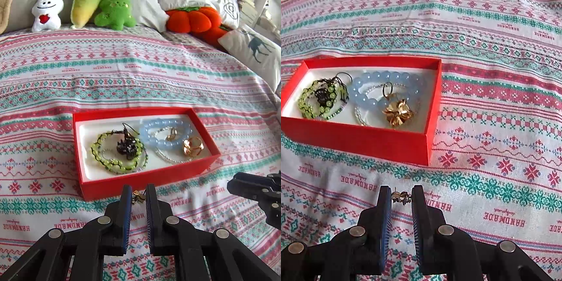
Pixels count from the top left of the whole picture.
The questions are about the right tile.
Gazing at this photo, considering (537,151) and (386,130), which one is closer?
(386,130)

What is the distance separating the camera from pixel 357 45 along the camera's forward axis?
293 millimetres

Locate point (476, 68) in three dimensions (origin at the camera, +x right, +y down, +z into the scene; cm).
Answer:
(7.5, -9.4, 24.9)

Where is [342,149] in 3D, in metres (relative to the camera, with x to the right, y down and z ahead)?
(-0.086, 0.010, 0.208)

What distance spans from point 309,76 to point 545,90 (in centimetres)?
31.0

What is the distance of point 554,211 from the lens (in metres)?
0.158

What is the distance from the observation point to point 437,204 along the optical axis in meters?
0.172

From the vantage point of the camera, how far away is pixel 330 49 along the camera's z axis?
0.286 meters

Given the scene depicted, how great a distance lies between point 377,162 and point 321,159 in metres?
0.067

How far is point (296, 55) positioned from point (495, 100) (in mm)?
355

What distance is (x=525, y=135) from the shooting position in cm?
19.8

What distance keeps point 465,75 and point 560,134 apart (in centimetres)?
14.1

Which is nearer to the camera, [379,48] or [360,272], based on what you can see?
[360,272]

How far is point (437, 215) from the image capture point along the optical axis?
9.2cm

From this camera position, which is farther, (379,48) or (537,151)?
(379,48)

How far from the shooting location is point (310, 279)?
0.169 ft

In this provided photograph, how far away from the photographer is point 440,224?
0.275 feet
